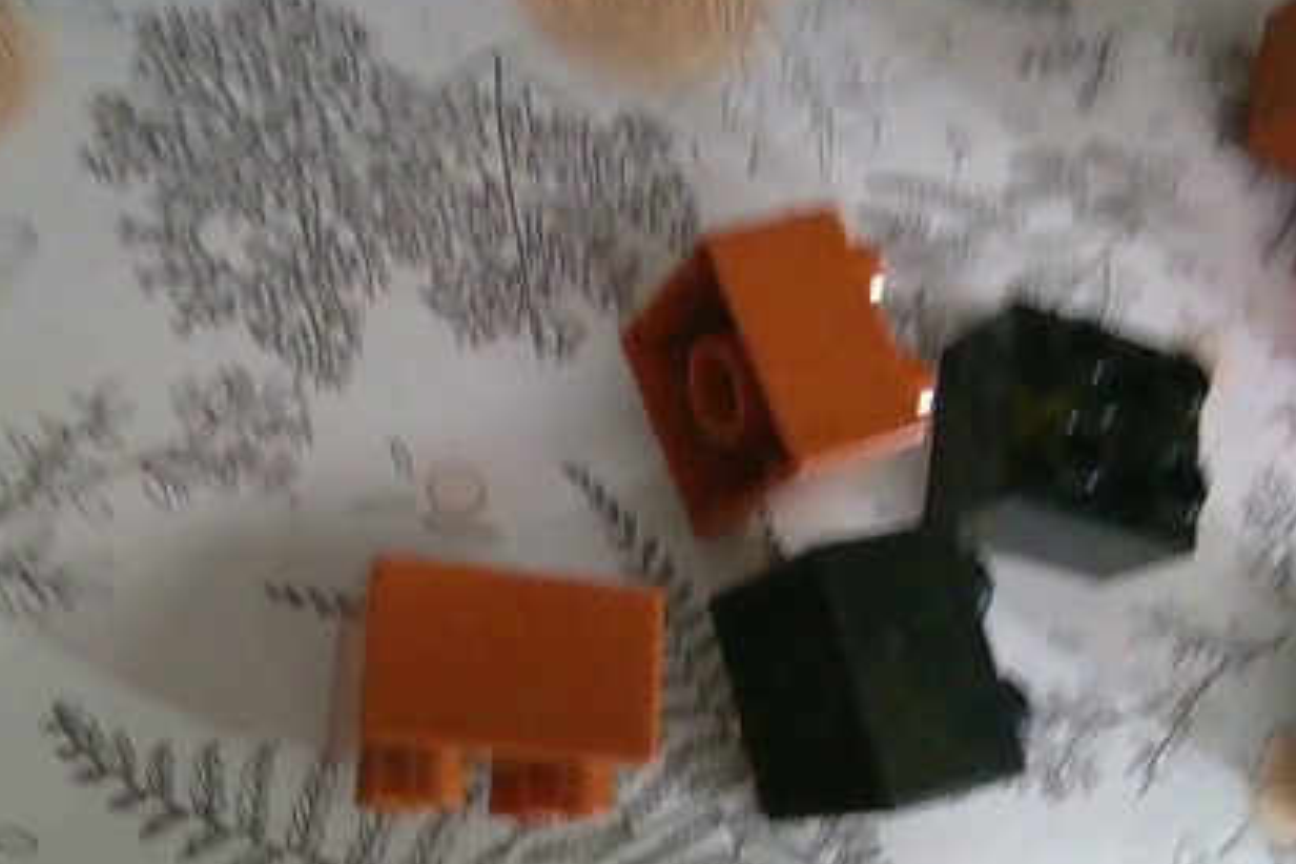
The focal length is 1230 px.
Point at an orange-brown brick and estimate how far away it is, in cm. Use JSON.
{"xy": [774, 376], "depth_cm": 14.3}
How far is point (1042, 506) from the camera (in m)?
0.163
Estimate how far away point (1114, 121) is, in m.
0.211
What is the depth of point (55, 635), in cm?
14.5
